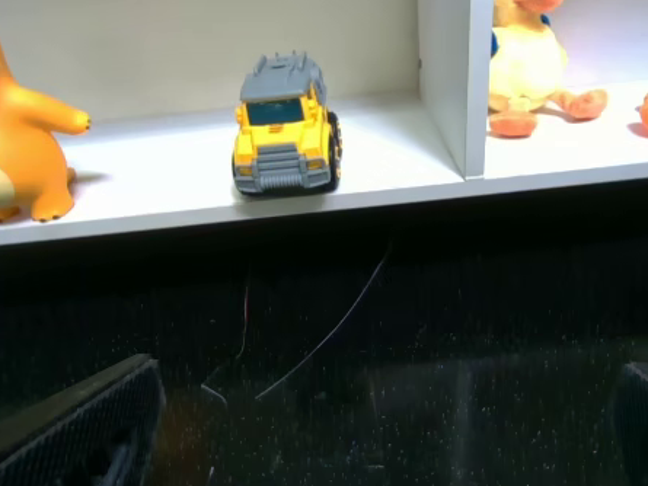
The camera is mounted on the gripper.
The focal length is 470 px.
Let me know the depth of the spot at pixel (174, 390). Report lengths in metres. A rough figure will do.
Estimated at 0.30 metres.
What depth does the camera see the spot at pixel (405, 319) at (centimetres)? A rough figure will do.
I'd estimate 33 centimetres.
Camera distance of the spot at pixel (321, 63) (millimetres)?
The depth is 430 millimetres.
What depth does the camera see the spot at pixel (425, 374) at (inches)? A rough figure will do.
11 inches from the camera.
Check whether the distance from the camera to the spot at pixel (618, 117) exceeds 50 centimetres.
no
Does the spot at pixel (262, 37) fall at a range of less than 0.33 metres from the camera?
no
